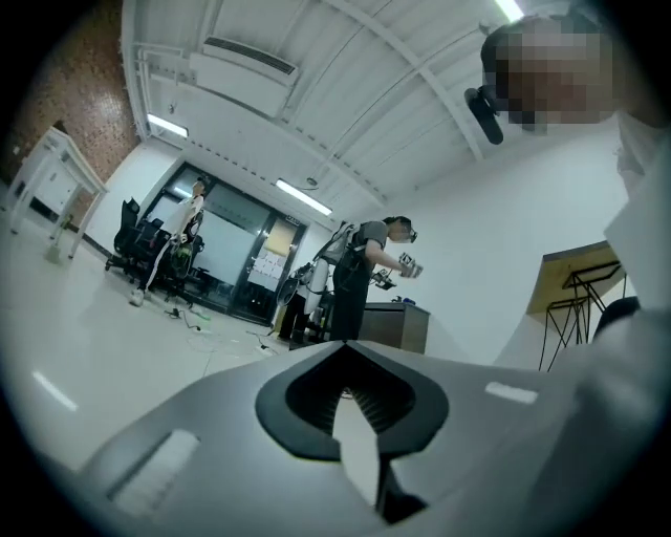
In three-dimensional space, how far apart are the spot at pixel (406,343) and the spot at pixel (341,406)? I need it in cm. 75
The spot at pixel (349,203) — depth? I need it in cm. 328
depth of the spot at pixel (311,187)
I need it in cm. 309
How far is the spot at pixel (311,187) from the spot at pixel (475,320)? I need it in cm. 341
